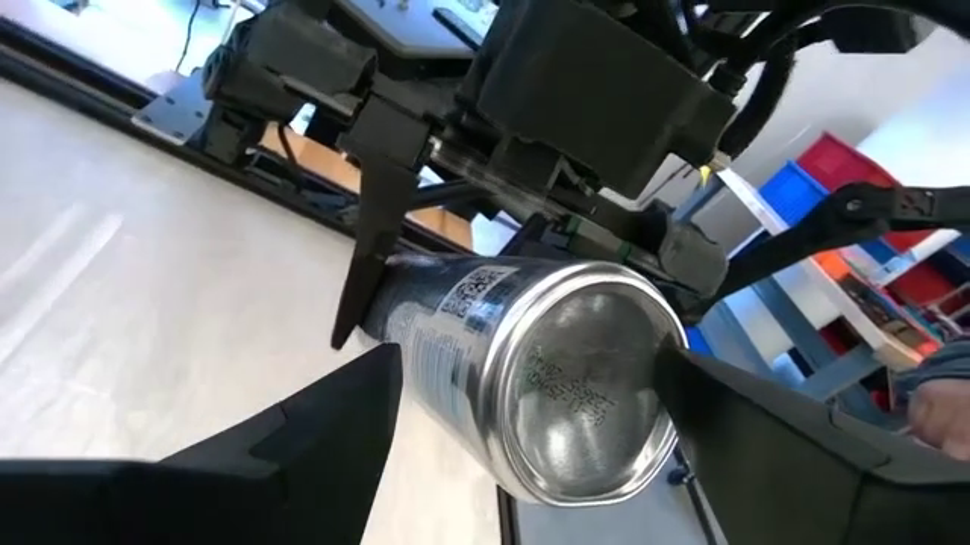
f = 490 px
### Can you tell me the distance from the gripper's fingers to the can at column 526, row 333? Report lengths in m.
0.016 m

